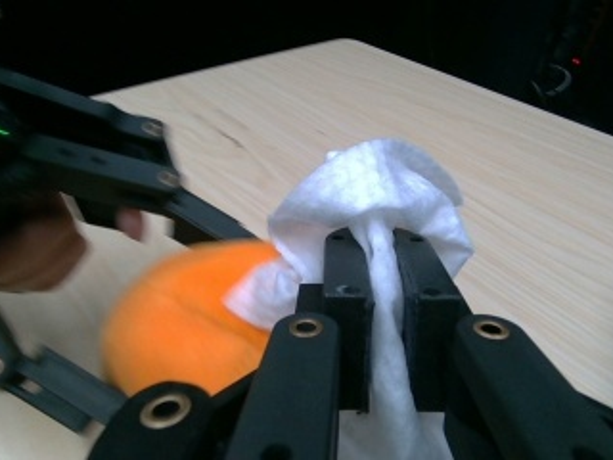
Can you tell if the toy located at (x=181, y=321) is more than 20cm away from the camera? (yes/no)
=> No.
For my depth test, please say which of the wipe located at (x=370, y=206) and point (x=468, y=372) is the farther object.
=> The wipe located at (x=370, y=206).
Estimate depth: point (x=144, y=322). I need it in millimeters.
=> ~126mm.
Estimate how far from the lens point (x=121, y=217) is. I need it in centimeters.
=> ~17.3cm.
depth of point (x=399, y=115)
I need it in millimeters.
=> ~471mm.
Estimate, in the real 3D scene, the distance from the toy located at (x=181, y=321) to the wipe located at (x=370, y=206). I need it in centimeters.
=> ~6.8cm.
